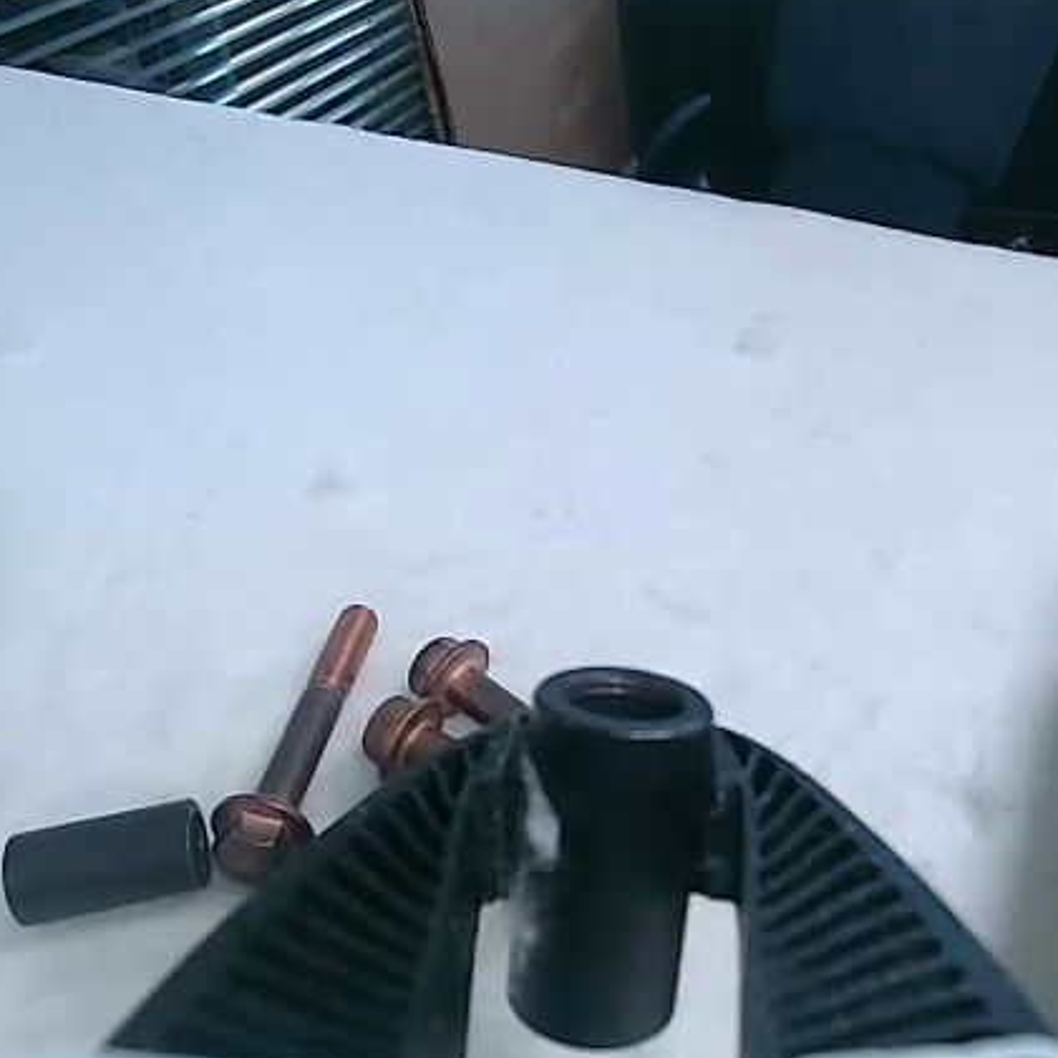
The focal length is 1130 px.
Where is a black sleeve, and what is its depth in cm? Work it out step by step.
Position in the image: (608, 845)
Edge pixels: (604, 1050), (629, 670)
Apparent size = sqrt((629 - 604)^2 + (1050 - 670)^2) = 381 px
True size ≈ 4.4 cm
Distance = focal length * true size / apparent size = 1130 * 4.4 / 381 = 13.0 cm
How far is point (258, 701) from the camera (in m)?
0.260
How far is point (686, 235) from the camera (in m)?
0.434
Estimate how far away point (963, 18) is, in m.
0.493
